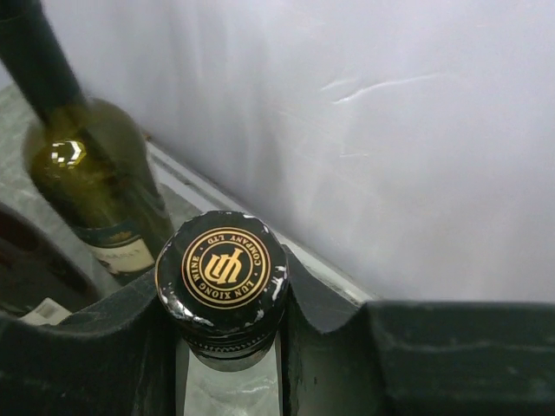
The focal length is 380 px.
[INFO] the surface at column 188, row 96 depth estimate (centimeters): 38
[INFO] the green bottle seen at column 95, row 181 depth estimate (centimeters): 22
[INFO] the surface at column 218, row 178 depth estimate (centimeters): 47
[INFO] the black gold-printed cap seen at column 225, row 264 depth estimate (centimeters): 8
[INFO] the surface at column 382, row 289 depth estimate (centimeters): 42
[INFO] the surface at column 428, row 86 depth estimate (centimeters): 22
